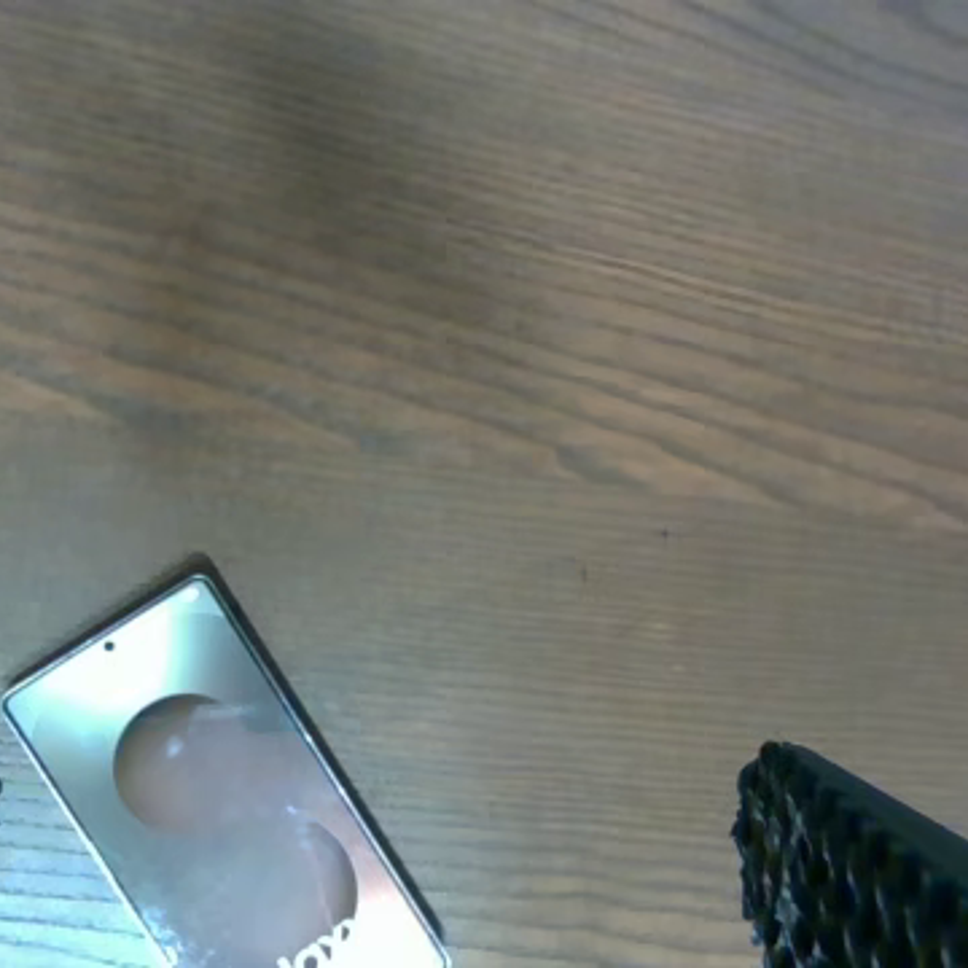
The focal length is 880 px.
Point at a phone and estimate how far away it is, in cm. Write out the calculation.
Location: (159, 724)
Endpoints: (118, 888), (328, 758)
Size in the image = sqrt((328 - 118)**2 + (888 - 758)**2) = 247 px
Real size ~ 8.0 cm
Depth = focal length * real size / size in the image = 880 * 8.0 / 247 = 28.5 cm
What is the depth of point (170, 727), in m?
0.287
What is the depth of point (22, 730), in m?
0.277
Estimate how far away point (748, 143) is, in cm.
37.4
